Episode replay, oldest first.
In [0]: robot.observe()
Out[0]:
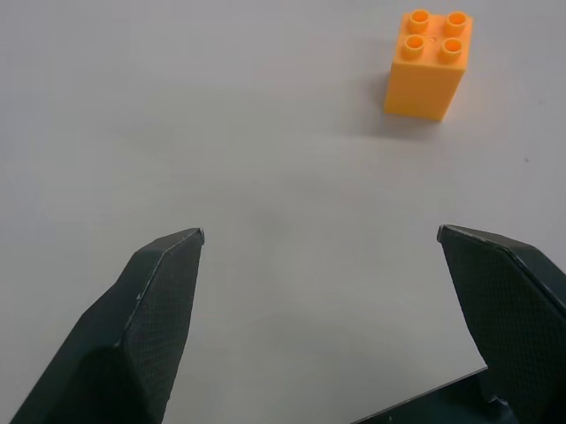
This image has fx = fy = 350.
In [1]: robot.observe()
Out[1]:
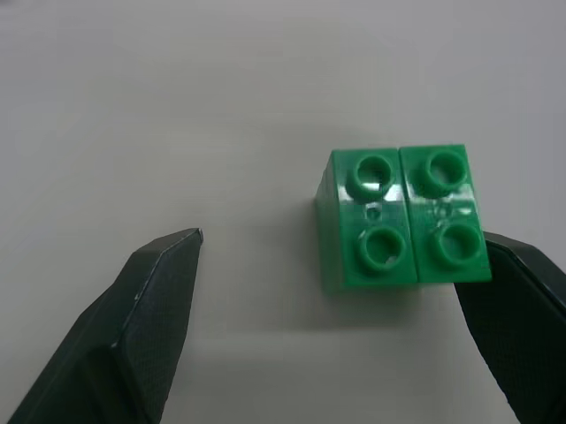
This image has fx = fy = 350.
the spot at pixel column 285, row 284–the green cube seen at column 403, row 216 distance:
3.9 cm
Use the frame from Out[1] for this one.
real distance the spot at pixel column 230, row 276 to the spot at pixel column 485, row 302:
6.6 cm
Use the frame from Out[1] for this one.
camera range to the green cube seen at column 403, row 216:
8.0 cm
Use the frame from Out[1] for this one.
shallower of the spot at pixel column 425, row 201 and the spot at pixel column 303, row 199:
the spot at pixel column 425, row 201
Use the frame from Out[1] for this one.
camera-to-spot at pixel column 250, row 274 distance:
10.2 cm
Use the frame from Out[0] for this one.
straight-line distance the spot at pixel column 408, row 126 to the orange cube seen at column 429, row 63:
3.4 cm
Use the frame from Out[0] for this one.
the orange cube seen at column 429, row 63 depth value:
15.0 cm
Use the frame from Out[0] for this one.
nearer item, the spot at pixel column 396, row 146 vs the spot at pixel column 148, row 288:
the spot at pixel column 148, row 288
